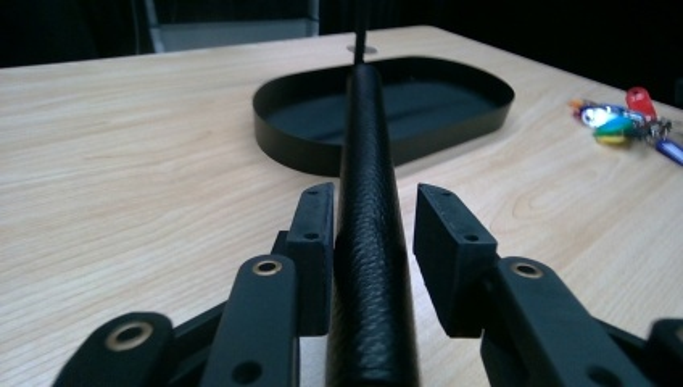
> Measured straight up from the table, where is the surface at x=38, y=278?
0.000 meters
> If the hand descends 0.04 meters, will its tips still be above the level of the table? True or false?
True
